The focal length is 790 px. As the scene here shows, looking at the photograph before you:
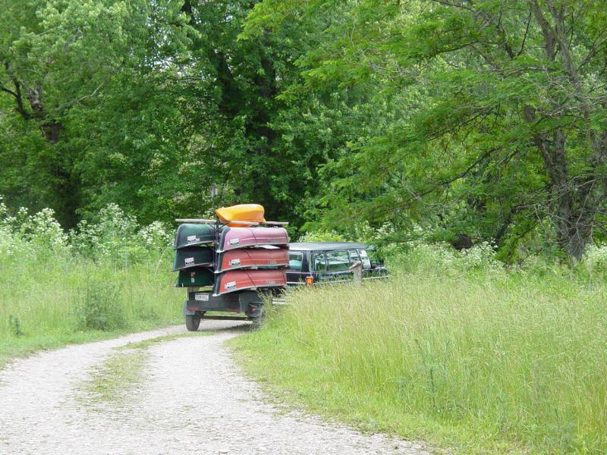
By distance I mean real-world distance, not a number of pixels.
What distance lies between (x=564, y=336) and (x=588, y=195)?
9.64 m

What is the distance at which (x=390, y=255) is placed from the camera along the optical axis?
18500 mm

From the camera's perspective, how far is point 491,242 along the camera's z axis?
1722 centimetres

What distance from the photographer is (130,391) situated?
9.27m

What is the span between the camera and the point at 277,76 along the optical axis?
32.0m

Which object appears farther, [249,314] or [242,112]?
[242,112]

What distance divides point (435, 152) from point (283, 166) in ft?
44.4

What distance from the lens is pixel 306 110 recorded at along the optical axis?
100 ft

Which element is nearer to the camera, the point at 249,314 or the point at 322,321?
the point at 322,321

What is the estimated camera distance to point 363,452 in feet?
20.8

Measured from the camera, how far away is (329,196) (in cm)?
1747

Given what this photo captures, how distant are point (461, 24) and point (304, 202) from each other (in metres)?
15.3

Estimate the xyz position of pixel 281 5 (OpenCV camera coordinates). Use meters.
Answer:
(-0.49, -4.82, 17.12)

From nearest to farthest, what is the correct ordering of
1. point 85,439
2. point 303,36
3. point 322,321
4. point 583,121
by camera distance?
point 85,439, point 322,321, point 583,121, point 303,36

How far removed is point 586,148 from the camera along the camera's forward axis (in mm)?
17375

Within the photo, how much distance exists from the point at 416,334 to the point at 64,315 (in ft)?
33.8

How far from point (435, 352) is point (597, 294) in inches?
75.2

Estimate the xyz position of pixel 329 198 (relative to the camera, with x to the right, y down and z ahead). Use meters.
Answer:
(0.58, -0.65, 17.47)

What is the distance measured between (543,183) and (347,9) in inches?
565

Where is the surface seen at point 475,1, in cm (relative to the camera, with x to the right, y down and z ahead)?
(366, -482, 1680)

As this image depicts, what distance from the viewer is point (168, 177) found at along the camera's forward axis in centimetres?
3089

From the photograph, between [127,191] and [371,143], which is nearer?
[371,143]

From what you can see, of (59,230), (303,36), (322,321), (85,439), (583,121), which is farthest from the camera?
(303,36)
